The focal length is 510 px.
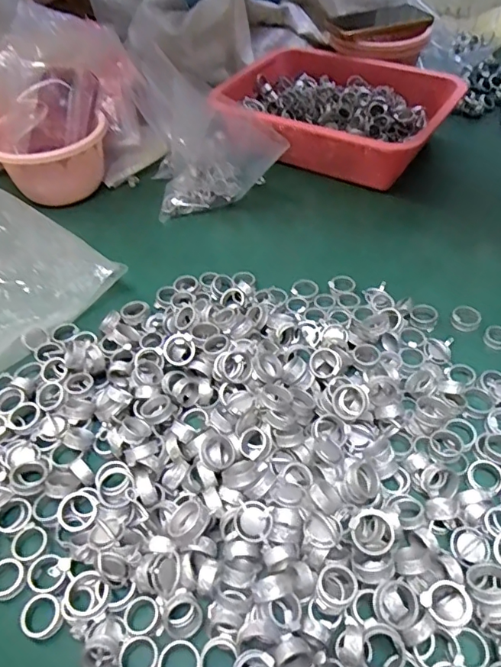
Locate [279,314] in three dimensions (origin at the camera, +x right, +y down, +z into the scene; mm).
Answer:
(28, -18, 492)

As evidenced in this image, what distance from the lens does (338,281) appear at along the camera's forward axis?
0.534 metres

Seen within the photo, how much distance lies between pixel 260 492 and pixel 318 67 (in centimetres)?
66.7

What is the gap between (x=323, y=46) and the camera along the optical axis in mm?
819

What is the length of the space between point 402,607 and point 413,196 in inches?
19.07

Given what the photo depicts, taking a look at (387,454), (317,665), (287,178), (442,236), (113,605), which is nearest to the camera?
(317,665)

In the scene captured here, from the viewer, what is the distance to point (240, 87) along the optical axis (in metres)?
0.729

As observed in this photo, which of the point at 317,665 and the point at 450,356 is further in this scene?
the point at 450,356

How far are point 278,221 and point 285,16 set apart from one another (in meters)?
0.367

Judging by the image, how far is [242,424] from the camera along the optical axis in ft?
1.305

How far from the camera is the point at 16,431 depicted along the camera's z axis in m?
0.420

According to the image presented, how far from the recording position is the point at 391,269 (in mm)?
559

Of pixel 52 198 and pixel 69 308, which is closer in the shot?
pixel 69 308

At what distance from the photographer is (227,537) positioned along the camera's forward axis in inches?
13.50

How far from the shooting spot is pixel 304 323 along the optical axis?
1.598 feet

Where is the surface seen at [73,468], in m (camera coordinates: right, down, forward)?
(-0.135, 0.104, 0.391)

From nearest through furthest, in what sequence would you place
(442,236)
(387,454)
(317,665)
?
(317,665), (387,454), (442,236)

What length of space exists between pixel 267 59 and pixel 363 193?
28.9cm

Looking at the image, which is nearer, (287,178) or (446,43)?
(287,178)

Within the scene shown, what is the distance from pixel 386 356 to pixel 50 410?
0.974ft

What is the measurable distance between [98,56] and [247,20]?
0.220 m

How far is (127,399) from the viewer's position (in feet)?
1.384

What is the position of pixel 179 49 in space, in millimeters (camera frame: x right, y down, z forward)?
(-104, -416, 749)
